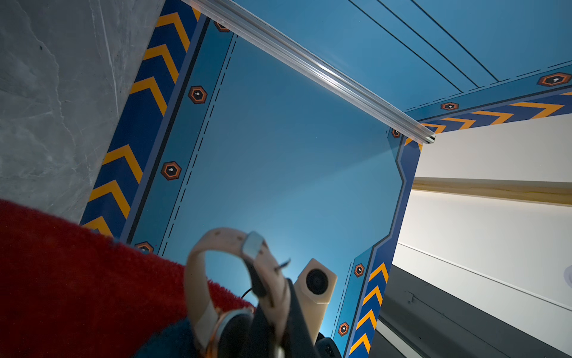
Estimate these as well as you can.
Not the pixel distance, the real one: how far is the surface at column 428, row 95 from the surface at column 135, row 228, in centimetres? 87.7 centimetres
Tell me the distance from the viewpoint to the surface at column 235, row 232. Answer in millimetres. 71 millimetres
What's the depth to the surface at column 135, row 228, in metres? 0.488 metres
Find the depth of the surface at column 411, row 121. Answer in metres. 0.736 metres
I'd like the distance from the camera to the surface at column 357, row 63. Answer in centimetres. 57.9 centimetres
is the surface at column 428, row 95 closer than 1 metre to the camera yes
